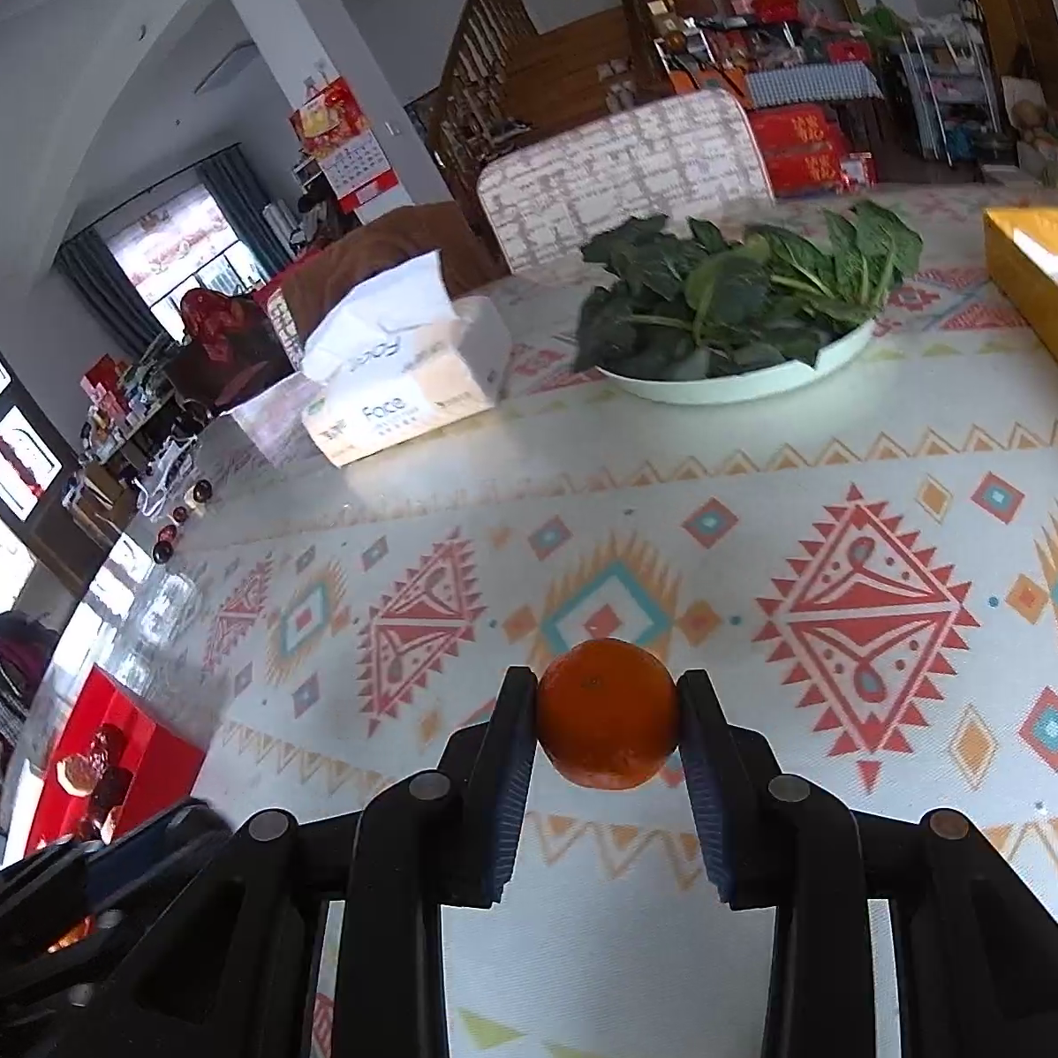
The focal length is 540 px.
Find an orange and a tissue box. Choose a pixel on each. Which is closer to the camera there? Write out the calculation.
Orange: at (607, 699), depth ≈ 10.7 cm
Tissue box: at (430, 377), depth ≈ 31.3 cm
Depths: 10.7 < 31.3
Closer to the camera: orange
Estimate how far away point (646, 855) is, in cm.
13.5
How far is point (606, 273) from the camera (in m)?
0.439
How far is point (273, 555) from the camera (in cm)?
33.9
